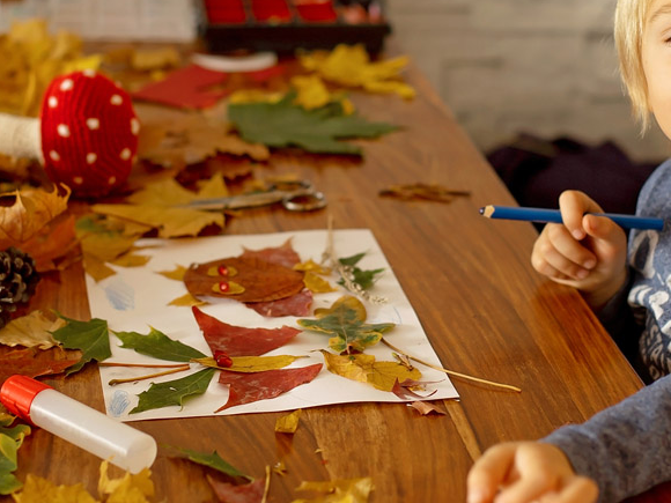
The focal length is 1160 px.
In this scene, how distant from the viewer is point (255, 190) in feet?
3.95

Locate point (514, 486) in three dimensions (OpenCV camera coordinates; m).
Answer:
(0.10, 0.13, 0.67)

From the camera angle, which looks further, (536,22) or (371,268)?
(536,22)

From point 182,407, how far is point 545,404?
0.84 ft

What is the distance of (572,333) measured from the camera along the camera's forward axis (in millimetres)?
924

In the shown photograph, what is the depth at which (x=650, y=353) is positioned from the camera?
1.06 meters

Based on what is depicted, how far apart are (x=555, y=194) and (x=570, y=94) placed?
2.50 feet

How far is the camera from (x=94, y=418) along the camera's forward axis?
77 cm

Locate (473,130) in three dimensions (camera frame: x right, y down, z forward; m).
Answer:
(0.28, -0.24, 2.31)

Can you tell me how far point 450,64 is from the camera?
226 cm

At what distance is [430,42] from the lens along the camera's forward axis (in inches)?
87.9

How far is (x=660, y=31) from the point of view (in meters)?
0.97

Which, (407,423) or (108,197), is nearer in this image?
(407,423)

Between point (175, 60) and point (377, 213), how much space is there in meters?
0.53

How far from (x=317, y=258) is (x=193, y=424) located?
29 centimetres

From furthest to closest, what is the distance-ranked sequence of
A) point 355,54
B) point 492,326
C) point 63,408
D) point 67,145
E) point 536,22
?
point 536,22 → point 355,54 → point 67,145 → point 492,326 → point 63,408

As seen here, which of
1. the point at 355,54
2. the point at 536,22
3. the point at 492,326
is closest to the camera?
the point at 492,326

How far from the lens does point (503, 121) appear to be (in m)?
2.31

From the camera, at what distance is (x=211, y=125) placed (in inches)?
53.5

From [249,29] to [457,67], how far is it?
0.76 meters

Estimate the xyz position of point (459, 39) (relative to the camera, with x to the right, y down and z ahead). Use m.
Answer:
(0.24, -0.41, 2.24)

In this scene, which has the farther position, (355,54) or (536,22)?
(536,22)

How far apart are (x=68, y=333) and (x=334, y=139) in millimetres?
520
